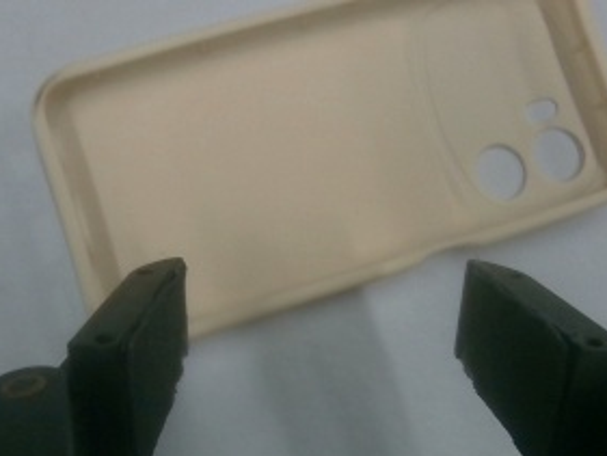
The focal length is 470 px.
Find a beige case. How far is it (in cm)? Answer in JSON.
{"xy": [275, 148], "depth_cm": 14.3}
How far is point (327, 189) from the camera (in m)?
0.144
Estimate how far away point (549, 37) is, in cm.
15.5
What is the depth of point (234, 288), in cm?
13.9
